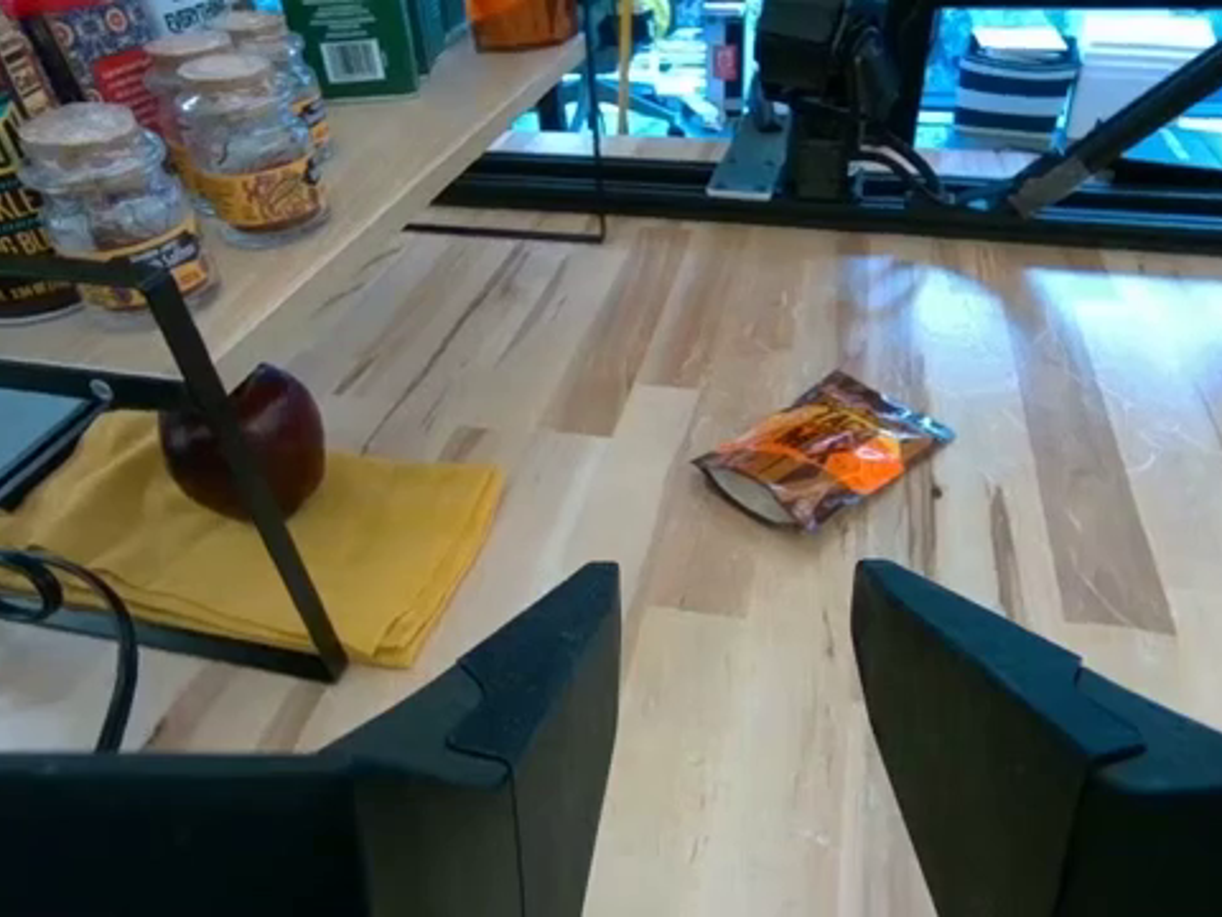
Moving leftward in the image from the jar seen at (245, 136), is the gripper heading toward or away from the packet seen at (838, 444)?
away from
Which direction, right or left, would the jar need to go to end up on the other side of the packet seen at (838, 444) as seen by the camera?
right
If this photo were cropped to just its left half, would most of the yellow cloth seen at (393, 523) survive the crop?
yes
